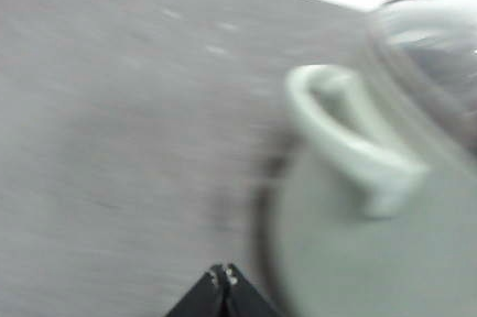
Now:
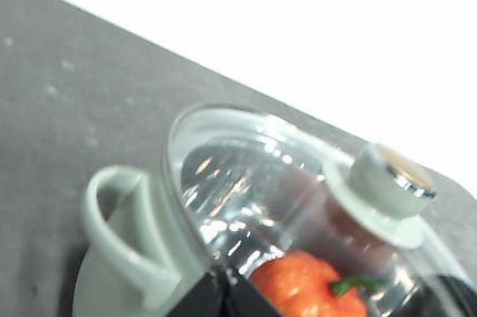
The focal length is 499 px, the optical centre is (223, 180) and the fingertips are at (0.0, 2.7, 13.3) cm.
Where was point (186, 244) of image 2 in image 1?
[425, 130]
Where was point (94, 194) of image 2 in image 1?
[301, 91]
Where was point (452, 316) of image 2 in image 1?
out of view
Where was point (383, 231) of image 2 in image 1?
out of view
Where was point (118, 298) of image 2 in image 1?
[333, 209]
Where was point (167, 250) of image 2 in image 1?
[402, 139]
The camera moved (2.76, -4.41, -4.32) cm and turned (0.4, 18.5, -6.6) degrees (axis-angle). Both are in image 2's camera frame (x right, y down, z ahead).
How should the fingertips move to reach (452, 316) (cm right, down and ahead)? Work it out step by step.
Same point in image 1: out of view, so can't triangulate
Depth ≈ 33.9 cm
Right of the camera ≈ 15.4 cm
Down from the camera ≈ 9.2 cm
From the fingertips = (right, down, depth) - fingertips = (15.4, 9.2, 33.9) - (0.0, 2.7, 13.3) = (15.4, 6.5, 20.6) cm
Between the fingers? no
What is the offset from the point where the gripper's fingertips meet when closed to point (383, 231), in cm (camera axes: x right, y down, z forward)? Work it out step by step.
Same point in image 1: out of view, so can't triangulate
Depth ≈ 26.3 cm
Right of the camera = (x - centre x) · depth / focal length = (383 - 223) · 26.3 / 499 = 8.4 cm
Down from the camera = (y - centre y) · depth / focal length = (231 - 180) · 26.3 / 499 = 2.7 cm
From the fingertips = (right, down, depth) - fingertips = (8.4, 2.7, 26.3) - (0.0, 2.7, 13.3) = (8.4, 0.0, 13.0) cm
Between the fingers? no
